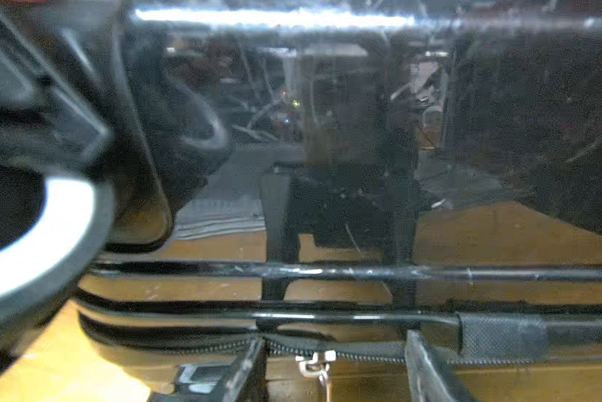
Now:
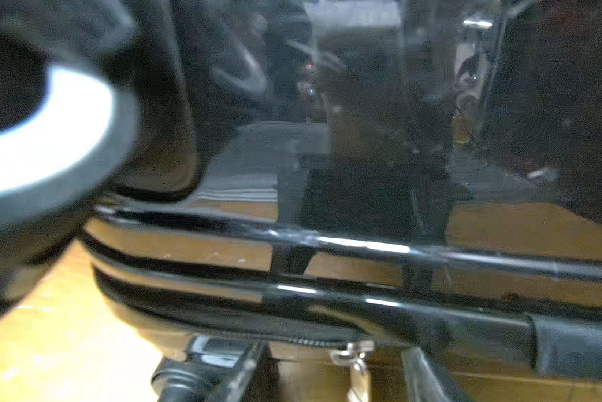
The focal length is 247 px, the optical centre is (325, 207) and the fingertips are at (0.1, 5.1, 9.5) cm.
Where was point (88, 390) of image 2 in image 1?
out of view
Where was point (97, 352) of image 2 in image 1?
[84, 394]
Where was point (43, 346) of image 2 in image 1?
[30, 393]
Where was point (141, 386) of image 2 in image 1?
out of view
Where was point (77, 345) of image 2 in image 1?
[64, 389]
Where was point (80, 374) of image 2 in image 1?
out of view
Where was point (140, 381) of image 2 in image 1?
out of view
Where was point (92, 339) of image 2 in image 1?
[79, 382]
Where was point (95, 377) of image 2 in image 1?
out of view
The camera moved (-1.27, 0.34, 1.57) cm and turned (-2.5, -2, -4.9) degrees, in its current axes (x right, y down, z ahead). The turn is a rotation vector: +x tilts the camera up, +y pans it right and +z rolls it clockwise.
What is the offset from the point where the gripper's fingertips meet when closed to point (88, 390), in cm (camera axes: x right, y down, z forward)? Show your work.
In image 1: out of view, so can't triangulate
Depth ≈ 17.3 cm
Right of the camera ≈ -16.7 cm
Down from the camera ≈ 12.0 cm
Offset = (right, down, depth) - fingertips = (-16.7, 12.0, 17.3) - (0.1, 5.1, 9.5) = (-16.8, 6.9, 7.8) cm
Is that point where the fingertips would close? no
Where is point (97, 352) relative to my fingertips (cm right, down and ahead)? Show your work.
In image 1: (84, 394)
Lens distortion: small
Corrected for the turn = (84, 394) rotated by (2.5, 2, 4.9) degrees = (93, 353)
Disparity in x = 93 - 97 = -4 px, too small to triangulate
Depth ≈ 19.4 cm
Right of the camera ≈ -18.1 cm
Down from the camera ≈ 10.7 cm
Offset = (right, down, depth) - fingertips = (-18.1, 10.7, 19.4) - (0.1, 5.1, 9.5) = (-18.2, 5.6, 9.9) cm
Is that point where the fingertips would close? no
